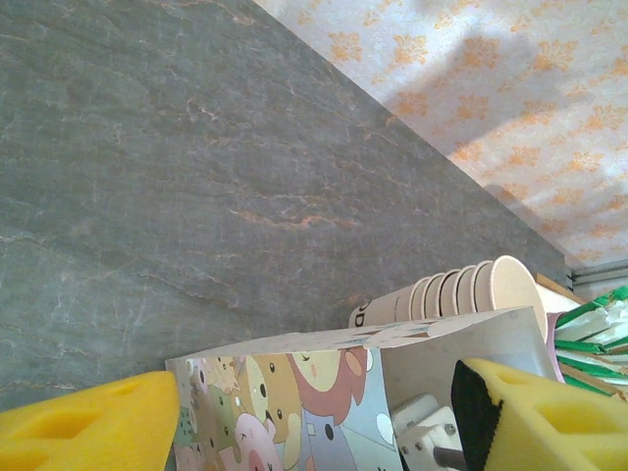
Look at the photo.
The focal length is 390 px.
Input: Which of the point at x=602, y=252 or the point at x=446, y=175 is the shorter distance from the camera?
(a) the point at x=446, y=175 (b) the point at x=602, y=252
Output: a
Input: Guess how far the point at x=331, y=214 is from the lens.
(a) 0.114 m (b) 0.506 m (c) 0.240 m
Output: b
Input: Give me the direct distance from the point at x=446, y=175 to the point at x=427, y=252.
(a) 0.631 m (b) 0.179 m (c) 0.273 m (d) 0.415 m
Output: b
Input: What depth does the camera see the point at x=512, y=219 at?
(a) 0.431 m (b) 0.784 m (c) 2.585 m (d) 1.423 m
Output: b
Input: When you look at this picture and think about how far things are from the camera, which would you say is nearer, the point at x=476, y=152 or the point at x=284, y=78?
(a) the point at x=476, y=152 (b) the point at x=284, y=78
Output: b
Input: What's the range from the camera to the point at x=427, y=252?
(a) 0.376 m (b) 0.935 m (c) 0.593 m (d) 0.238 m
Output: c
